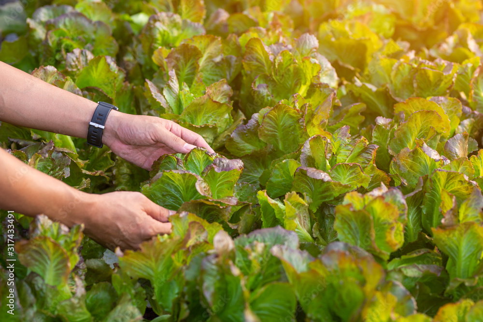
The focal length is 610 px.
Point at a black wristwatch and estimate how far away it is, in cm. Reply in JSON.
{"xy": [99, 123], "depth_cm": 90.2}
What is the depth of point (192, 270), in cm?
70.6
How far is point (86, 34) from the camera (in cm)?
117.3
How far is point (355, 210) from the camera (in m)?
0.71
